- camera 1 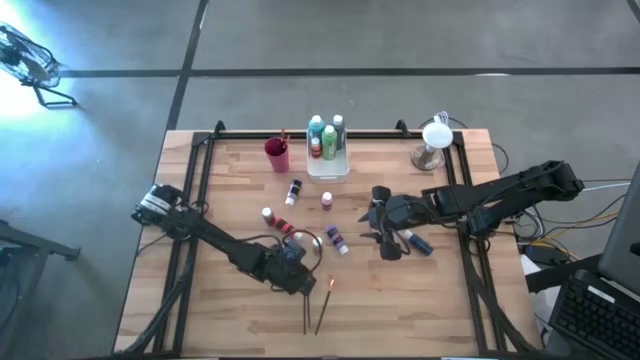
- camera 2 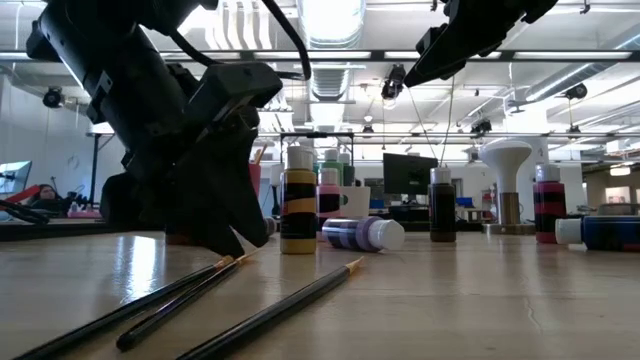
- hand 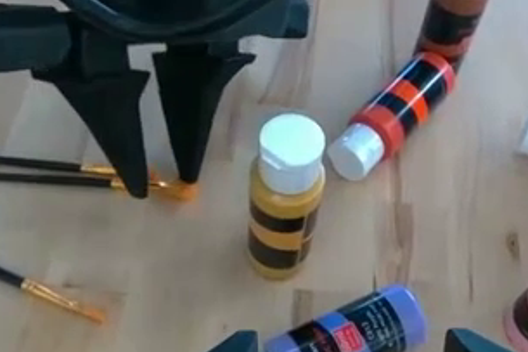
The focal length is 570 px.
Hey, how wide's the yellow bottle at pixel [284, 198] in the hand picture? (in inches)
1.2
